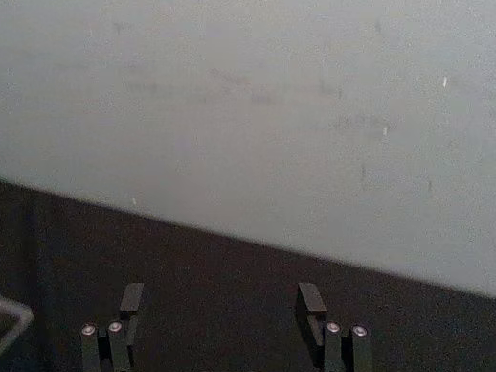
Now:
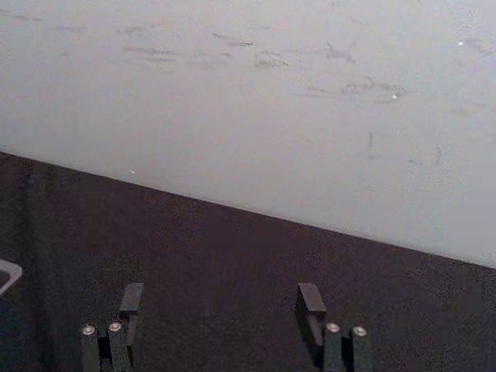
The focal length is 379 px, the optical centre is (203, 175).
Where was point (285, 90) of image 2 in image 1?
[281, 124]
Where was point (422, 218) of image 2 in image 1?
[417, 246]
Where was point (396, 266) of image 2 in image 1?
[393, 294]
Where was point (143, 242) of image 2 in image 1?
[144, 272]
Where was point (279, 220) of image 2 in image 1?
[277, 248]
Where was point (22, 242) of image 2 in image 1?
[26, 273]
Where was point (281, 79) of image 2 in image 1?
[277, 113]
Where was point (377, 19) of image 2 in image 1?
[366, 58]
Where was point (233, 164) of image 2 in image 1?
[231, 194]
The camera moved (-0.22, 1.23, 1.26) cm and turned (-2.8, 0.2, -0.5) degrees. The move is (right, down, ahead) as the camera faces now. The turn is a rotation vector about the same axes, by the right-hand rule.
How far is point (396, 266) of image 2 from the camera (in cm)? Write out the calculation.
Same point in image 1: (393, 294)
Lens distortion: small
Without the rotation = (393, 294) rotated by (2.8, -0.2, 0.5) degrees = (388, 275)
Disparity in y = 275 − 266 = 9 px, too small to triangulate
Estimated depth ≈ 36.1 cm
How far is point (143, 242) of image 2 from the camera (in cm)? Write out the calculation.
Same point in image 1: (144, 272)
Lens distortion: small
Without the rotation = (144, 272) rotated by (2.8, -0.2, 0.5) degrees = (143, 252)
Disparity in y = 252 − 242 = 10 px
Pixels from centre = 252 − 175 = 77 px
Depth = (focal length × move down − pixels from centre × move ahead) ÷ disparity = (379 × 1.23 − 77 × 1.26) ÷ 10 = (466.17 − 97.02) ÷ 10 = 369.15 ÷ 10 = 36.9 cm
